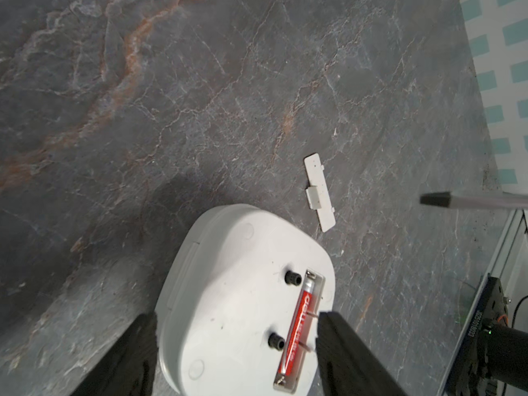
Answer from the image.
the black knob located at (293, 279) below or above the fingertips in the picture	above
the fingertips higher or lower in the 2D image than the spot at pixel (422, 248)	lower
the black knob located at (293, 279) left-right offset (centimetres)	right by 3.0
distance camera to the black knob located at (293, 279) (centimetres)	13.8
